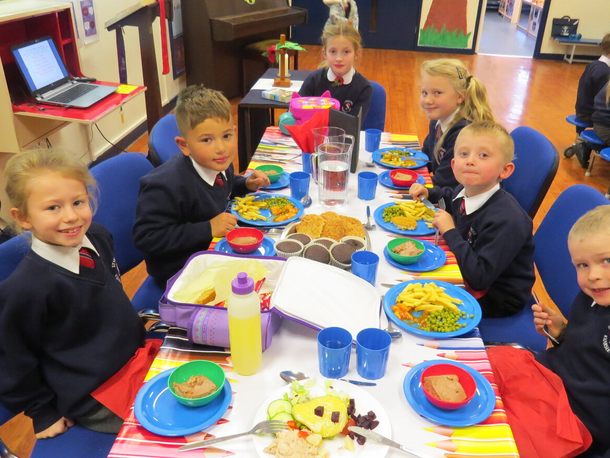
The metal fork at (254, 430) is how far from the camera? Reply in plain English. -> 1.09 meters from the camera.
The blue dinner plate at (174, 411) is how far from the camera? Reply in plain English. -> 1.14 meters from the camera.
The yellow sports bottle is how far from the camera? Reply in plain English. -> 1.17 meters from the camera.
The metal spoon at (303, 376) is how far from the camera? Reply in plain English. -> 1.21 meters from the camera.
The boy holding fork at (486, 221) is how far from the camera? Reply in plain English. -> 1.75 meters from the camera.
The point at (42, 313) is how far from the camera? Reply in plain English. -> 1.33 meters from the camera.
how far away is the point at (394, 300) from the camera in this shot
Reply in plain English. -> Roughly 1.45 meters from the viewpoint.
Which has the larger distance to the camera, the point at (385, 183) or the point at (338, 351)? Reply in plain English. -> The point at (385, 183) sits farther back.
